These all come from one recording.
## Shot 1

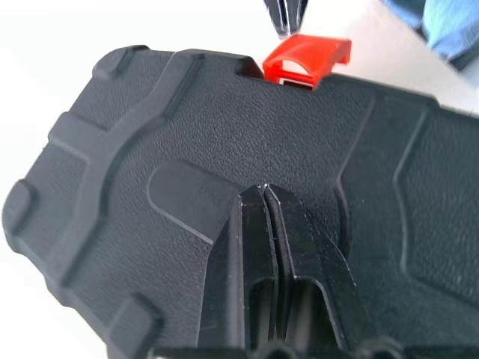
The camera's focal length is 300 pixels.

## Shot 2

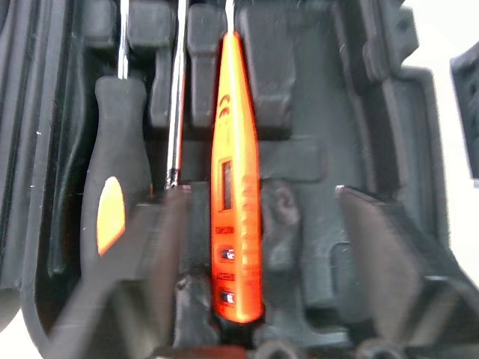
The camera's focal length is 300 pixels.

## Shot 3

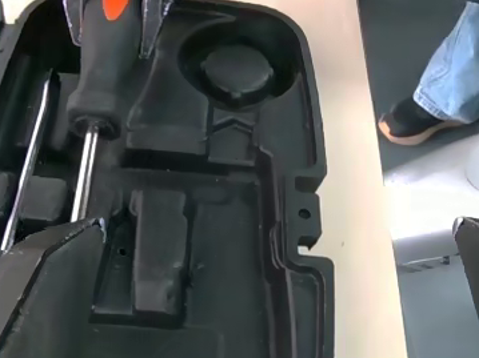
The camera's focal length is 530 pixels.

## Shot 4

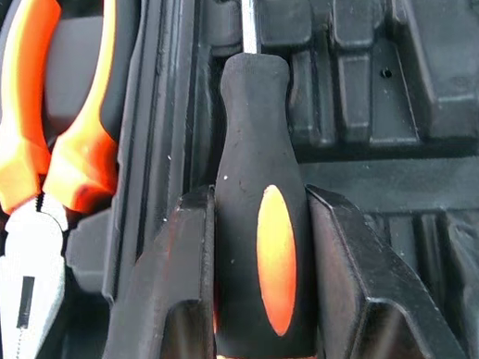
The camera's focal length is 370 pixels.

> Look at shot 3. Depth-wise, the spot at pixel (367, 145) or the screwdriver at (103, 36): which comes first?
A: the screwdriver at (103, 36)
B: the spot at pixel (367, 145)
A: the screwdriver at (103, 36)
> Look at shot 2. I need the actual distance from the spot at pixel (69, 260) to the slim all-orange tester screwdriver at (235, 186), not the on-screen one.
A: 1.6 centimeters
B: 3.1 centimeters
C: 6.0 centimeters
C: 6.0 centimeters
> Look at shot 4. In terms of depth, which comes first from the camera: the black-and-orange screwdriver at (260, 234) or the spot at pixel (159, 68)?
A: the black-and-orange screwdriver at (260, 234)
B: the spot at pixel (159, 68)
A: the black-and-orange screwdriver at (260, 234)
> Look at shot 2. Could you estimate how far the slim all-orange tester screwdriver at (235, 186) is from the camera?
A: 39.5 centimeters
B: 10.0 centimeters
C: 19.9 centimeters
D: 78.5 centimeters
B: 10.0 centimeters
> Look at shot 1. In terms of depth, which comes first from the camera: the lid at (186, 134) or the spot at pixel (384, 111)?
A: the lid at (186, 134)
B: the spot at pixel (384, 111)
B: the spot at pixel (384, 111)
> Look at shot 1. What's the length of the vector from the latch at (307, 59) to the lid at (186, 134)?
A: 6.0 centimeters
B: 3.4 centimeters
A: 6.0 centimeters
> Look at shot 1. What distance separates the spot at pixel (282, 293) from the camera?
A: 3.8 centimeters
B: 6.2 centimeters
B: 6.2 centimeters
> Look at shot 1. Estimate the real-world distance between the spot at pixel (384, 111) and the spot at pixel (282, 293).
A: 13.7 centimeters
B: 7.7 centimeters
B: 7.7 centimeters
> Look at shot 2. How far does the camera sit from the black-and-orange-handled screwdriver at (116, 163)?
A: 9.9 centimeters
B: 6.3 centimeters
A: 9.9 centimeters
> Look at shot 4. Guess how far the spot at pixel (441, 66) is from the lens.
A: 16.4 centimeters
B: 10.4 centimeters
B: 10.4 centimeters
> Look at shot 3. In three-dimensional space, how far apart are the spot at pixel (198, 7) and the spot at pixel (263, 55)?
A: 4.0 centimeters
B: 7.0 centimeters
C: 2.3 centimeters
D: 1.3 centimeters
A: 4.0 centimeters
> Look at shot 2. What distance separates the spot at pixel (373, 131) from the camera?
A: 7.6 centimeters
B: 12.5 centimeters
B: 12.5 centimeters
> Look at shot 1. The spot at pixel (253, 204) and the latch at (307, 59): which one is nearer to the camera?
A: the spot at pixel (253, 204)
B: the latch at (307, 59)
A: the spot at pixel (253, 204)
